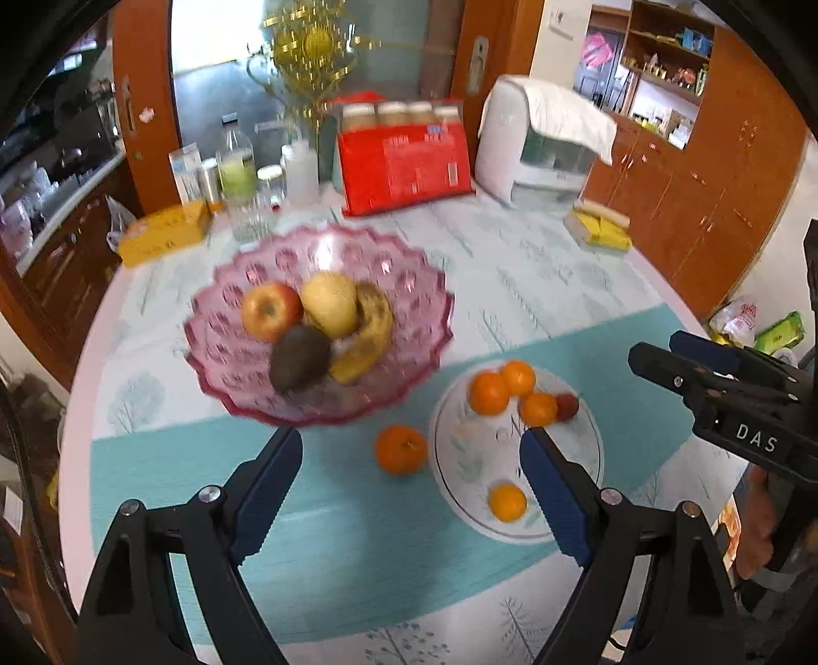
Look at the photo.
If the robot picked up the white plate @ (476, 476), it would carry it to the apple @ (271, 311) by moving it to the left in the frame.
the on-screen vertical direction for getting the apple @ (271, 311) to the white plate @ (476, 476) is down
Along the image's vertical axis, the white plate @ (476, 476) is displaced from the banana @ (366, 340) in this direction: down.
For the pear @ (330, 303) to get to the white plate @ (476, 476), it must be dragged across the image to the right.
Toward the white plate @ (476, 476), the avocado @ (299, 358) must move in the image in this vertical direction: down.
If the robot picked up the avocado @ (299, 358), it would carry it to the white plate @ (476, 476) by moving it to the right in the frame.
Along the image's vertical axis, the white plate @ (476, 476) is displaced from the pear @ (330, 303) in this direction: down.
